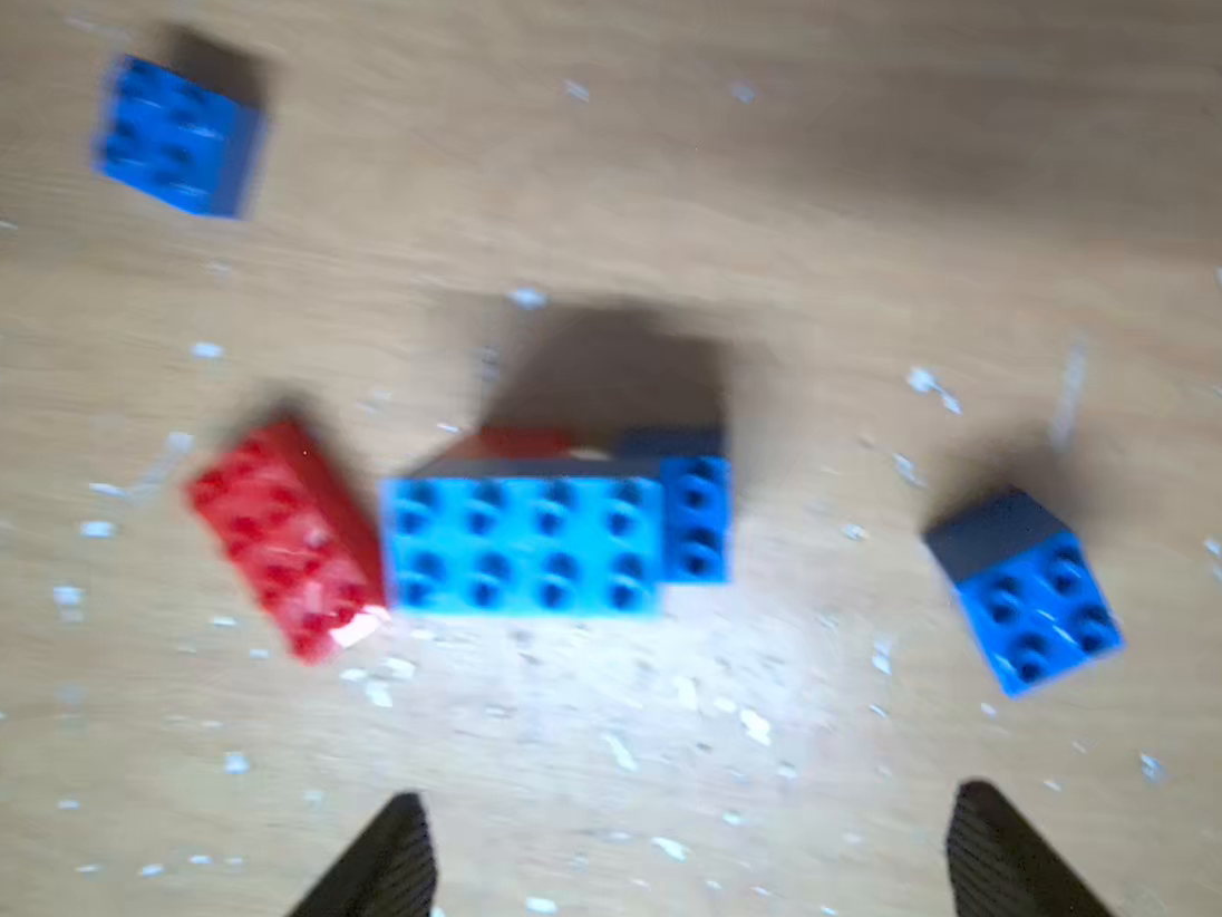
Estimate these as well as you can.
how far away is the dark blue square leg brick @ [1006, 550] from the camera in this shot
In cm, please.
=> about 19.2 centimetres
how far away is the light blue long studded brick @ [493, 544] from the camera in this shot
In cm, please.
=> about 17.3 centimetres
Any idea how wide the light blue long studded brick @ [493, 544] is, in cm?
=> about 3.0 centimetres
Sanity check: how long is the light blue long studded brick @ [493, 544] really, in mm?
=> about 65 millimetres
